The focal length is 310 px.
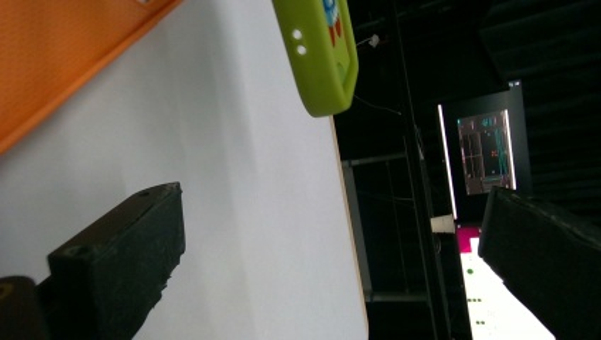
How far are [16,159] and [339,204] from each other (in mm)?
355

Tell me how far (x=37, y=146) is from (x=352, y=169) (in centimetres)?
172.2

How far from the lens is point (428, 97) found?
134.4cm

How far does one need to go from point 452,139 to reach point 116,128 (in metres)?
1.478

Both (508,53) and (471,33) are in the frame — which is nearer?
(471,33)

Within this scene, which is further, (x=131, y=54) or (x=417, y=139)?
(x=417, y=139)

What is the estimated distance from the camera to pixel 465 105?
1339 mm

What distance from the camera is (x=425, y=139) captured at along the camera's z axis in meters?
1.485

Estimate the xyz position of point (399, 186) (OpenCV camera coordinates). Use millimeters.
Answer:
(550, 92, 1717)

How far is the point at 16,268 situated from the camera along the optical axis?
9.3 cm

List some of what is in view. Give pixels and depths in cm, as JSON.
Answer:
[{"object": "orange case", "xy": [64, 57], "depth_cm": 11.0}]

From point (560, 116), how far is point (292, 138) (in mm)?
1712

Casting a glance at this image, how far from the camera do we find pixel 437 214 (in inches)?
59.43

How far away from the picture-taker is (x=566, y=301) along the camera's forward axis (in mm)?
63

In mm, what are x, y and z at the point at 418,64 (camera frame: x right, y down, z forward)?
(524, -466, 1357)

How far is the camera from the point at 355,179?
1.788m

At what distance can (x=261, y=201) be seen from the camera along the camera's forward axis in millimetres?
232

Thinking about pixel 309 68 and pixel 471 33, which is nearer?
pixel 309 68
